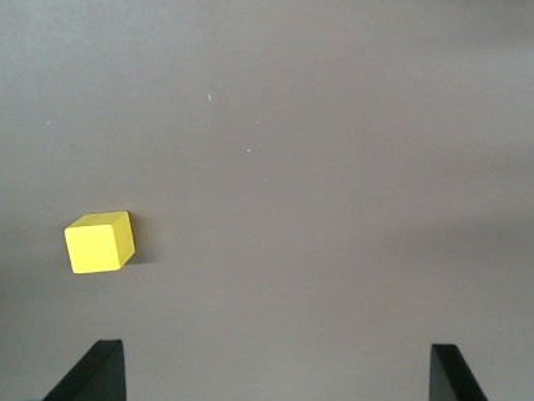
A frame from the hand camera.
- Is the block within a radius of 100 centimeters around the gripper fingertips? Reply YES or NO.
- YES
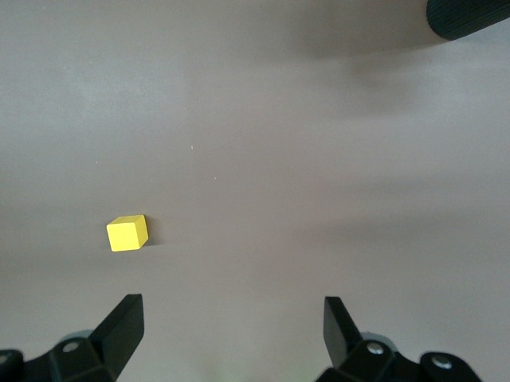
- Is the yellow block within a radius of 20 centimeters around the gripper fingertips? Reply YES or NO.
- NO
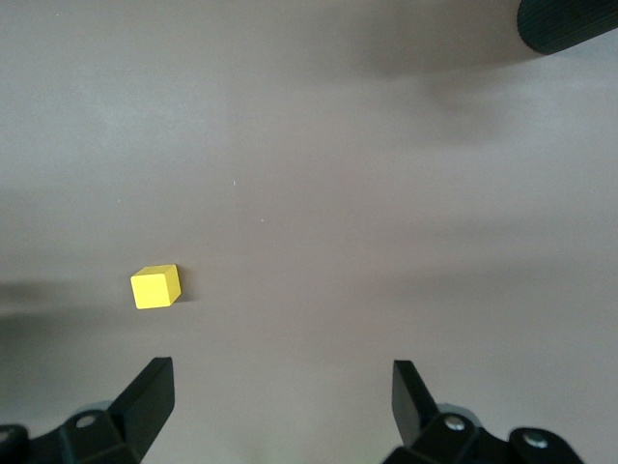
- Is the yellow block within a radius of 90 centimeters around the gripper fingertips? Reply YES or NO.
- YES
